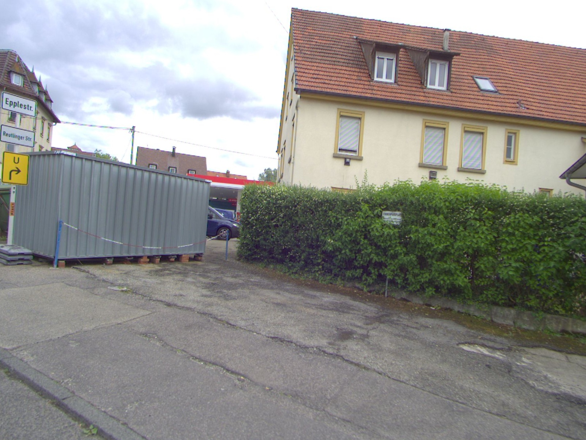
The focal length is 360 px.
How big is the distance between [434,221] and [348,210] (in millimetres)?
2120

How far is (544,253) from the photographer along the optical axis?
699 centimetres

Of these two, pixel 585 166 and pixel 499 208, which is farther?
pixel 585 166

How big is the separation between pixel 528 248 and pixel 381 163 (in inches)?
334

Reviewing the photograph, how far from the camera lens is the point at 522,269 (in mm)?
6830

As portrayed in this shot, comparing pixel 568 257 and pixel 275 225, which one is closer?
pixel 568 257

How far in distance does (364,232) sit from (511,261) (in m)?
3.08

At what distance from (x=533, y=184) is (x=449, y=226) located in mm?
10625

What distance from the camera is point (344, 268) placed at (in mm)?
9193

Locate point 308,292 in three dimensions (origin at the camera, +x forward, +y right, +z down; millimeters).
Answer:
(7946, 333, 1549)

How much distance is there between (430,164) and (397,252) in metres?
8.20

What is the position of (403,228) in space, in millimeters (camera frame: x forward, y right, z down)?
(8234, 2496, 182)

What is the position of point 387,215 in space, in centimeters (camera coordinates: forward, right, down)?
(856, 223, -9)

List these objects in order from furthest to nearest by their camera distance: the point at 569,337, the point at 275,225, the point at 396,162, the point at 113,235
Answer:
the point at 396,162
the point at 275,225
the point at 113,235
the point at 569,337

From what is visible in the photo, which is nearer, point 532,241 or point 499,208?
point 532,241

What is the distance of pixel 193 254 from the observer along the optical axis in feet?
32.7

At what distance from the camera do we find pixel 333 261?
374 inches

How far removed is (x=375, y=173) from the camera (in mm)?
14806

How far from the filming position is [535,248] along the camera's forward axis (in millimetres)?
6726

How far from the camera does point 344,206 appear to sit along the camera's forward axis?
9.07 metres

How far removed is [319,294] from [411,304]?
204 centimetres

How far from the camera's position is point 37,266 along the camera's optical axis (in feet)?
22.7

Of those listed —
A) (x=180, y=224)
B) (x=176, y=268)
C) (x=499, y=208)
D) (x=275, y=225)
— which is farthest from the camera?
(x=275, y=225)
